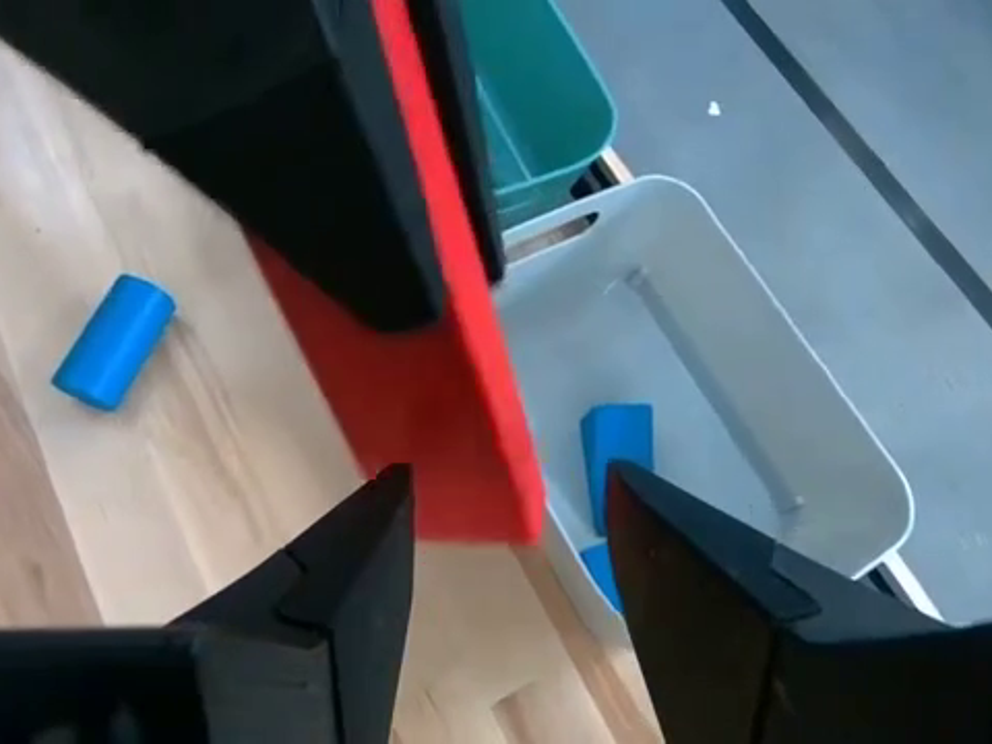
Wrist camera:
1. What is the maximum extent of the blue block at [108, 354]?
It measures roughly 6.3cm.
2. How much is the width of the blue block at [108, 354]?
Around 3.0cm, I'd say.
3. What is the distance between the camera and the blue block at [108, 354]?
30.9cm.
